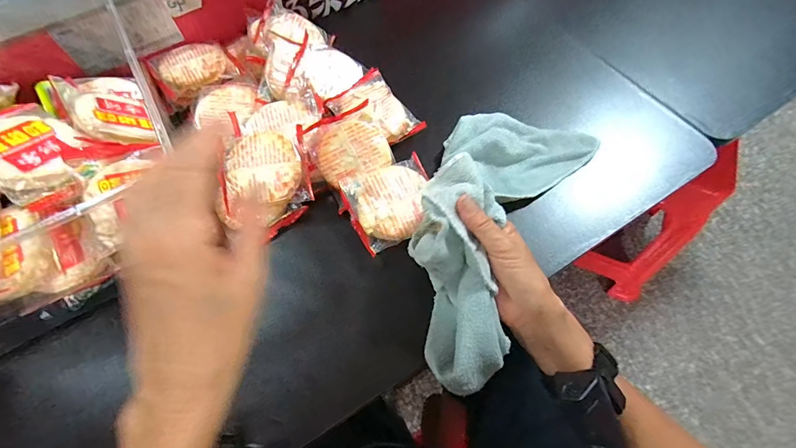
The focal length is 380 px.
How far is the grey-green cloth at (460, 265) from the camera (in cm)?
37.4
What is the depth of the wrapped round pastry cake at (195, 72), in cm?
49.4
